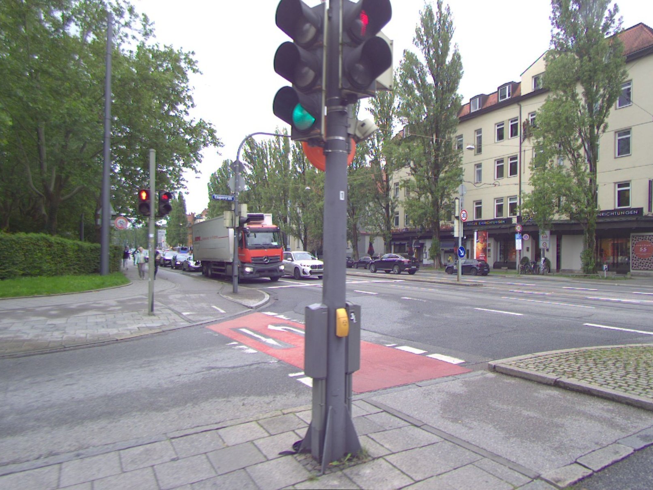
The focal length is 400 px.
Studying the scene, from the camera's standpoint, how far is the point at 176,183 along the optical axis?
39.4 m

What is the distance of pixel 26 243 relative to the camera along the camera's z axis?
54.1 feet

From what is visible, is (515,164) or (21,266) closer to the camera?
(21,266)

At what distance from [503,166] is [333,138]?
47311mm

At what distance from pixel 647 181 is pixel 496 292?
1092 inches

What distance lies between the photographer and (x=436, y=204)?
45843mm

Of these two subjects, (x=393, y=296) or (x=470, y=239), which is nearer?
(x=393, y=296)

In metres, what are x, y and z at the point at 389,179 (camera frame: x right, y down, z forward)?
(9.96, -9.91, 63.01)

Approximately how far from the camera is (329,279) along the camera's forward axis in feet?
9.11

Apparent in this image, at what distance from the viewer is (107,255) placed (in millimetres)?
22118

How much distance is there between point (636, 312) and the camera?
10.1 m

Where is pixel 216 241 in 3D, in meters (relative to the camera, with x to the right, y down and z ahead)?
(-6.62, -0.18, 24.17)

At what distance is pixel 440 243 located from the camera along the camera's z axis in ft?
166

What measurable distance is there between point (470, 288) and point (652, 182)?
88.5ft

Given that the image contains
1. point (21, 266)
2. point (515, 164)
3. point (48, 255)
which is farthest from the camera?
point (515, 164)

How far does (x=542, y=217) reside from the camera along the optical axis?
32.2 metres

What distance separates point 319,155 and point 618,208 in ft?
130

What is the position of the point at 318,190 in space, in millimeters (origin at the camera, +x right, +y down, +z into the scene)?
(-56, -361, 2752)

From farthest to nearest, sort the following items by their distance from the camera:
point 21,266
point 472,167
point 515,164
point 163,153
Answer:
point 472,167 > point 515,164 > point 163,153 > point 21,266

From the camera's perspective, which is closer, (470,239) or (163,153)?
(163,153)

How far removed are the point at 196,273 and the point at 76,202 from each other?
24920 mm

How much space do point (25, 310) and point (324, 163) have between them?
9.47 meters

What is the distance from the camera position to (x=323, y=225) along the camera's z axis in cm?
278
